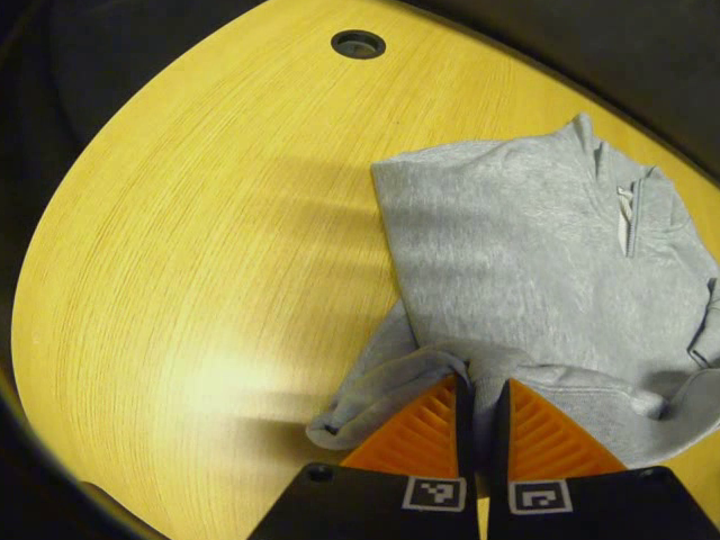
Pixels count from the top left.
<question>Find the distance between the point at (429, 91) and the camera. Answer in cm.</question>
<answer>28.6 cm.</answer>
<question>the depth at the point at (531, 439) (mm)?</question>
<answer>91 mm.</answer>
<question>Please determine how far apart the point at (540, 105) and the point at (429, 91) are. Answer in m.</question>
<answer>0.130 m.</answer>
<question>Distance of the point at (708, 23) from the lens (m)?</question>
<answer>0.129 m.</answer>
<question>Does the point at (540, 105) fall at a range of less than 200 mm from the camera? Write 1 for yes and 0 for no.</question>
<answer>0</answer>
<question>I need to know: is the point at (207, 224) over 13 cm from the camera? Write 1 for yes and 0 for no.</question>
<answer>1</answer>
